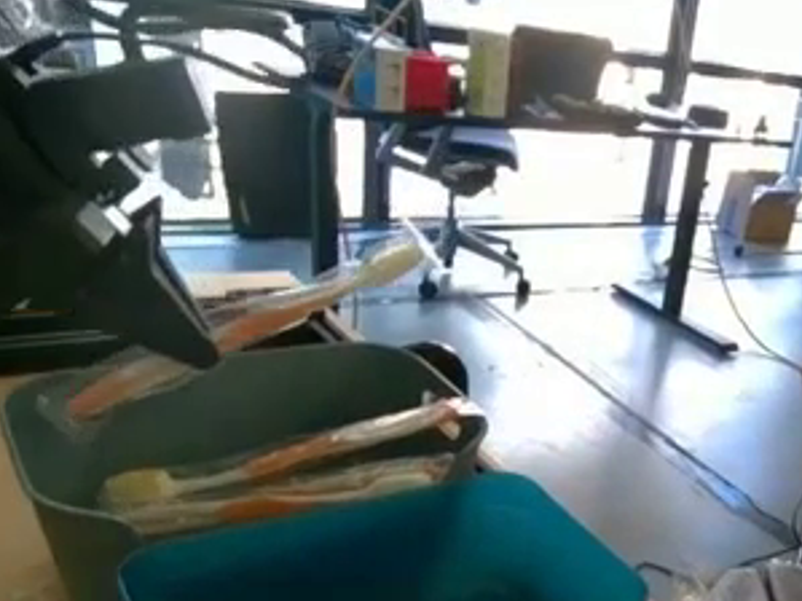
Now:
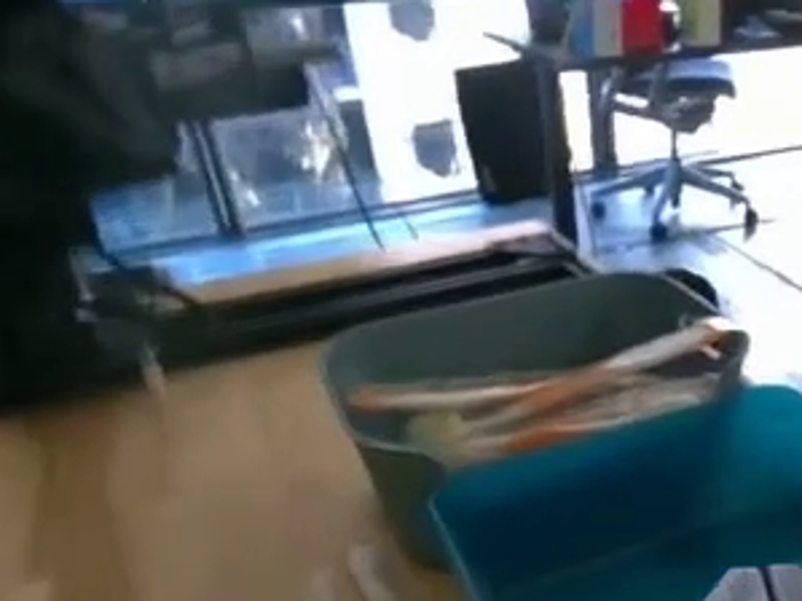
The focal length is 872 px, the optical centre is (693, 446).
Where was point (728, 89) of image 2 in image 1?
[510, 161]
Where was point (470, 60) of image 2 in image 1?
[235, 86]
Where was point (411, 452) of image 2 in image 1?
[99, 516]
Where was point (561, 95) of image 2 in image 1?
[335, 139]
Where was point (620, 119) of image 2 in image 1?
[397, 172]
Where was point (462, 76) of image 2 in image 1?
[224, 100]
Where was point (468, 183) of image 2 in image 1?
[219, 212]
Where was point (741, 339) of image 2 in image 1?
[480, 423]
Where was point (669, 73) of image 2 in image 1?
[451, 136]
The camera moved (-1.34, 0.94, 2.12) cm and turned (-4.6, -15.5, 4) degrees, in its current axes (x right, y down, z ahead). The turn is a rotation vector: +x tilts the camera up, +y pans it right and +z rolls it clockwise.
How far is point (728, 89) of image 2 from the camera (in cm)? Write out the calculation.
In image 1: (510, 161)
Lens distortion: small
With the camera's turn undone = (510, 161) rotated by (4.6, 15.5, -4) degrees = (725, 94)
Disparity in y = 94 - 89 = 5 px, too small to triangulate
Depth ≈ 316.7 cm
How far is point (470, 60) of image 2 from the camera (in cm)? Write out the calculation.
In image 1: (235, 86)
Lens distortion: small
With the camera's turn undone = (235, 86) rotated by (4.6, 15.5, -4) degrees = (471, 65)
Disparity in y = 65 - 60 = 5 px, too small to triangulate
Depth ≈ 334.6 cm
